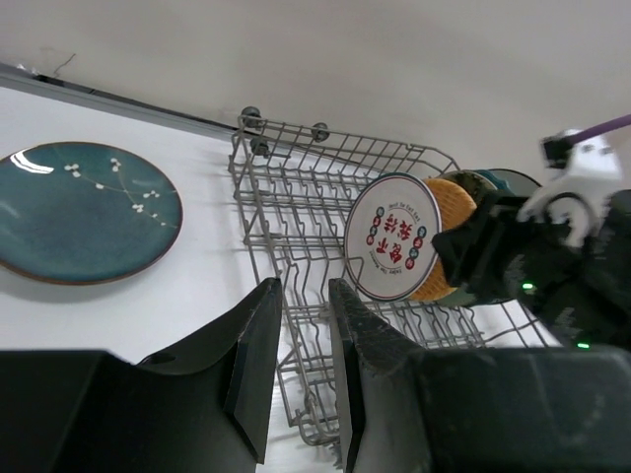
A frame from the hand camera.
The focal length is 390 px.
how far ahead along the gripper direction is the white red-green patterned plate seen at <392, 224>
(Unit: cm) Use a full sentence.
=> Depth-wise, along the approach, the white red-green patterned plate seen at <392, 224> lies in front of the fingers by 27.5 centimeters.
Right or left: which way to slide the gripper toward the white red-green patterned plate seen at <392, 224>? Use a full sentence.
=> Measured against the claw, the white red-green patterned plate seen at <392, 224> lies right.
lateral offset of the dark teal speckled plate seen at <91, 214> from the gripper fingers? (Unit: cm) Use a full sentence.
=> The lateral move that lines the hand up with the dark teal speckled plate seen at <91, 214> is 26.8 centimeters to the left.
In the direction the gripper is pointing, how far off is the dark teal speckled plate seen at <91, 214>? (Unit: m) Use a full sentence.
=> Along the gripper's pointing direction, the dark teal speckled plate seen at <91, 214> lies ahead of the fingertips by 0.237 meters.
